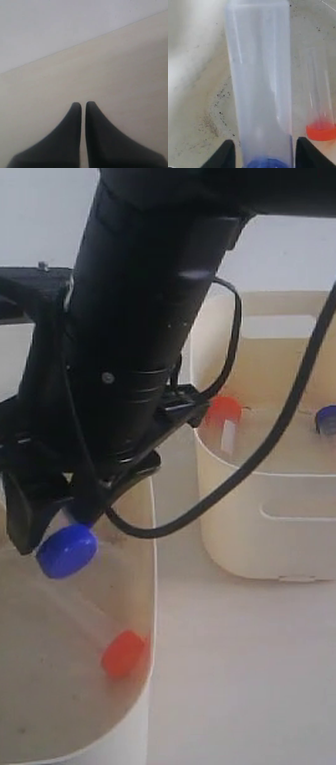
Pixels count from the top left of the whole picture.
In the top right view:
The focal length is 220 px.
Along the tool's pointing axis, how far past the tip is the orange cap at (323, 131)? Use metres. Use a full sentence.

Depth-wise, along the approach, the orange cap at (323, 131) lies in front of the fingers by 0.126 m.

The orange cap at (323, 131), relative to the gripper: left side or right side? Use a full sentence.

In the photo, the orange cap at (323, 131) is found to the right of the gripper.

